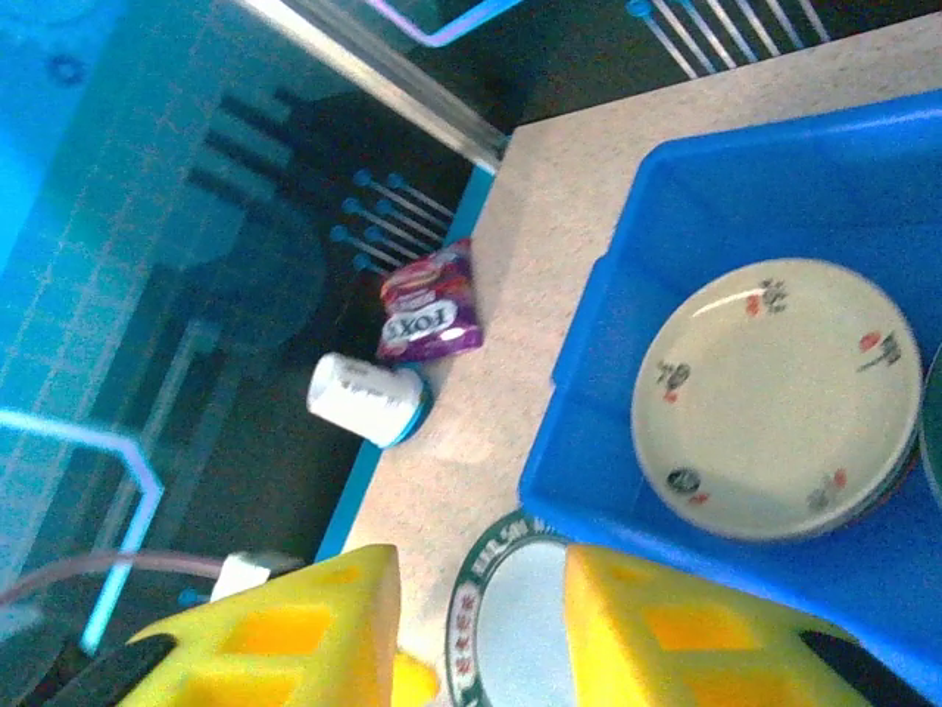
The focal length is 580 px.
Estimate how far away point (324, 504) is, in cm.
74.4
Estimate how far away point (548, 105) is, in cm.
63.7
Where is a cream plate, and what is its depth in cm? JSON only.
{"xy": [773, 391], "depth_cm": 31.2}
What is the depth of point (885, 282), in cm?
31.3
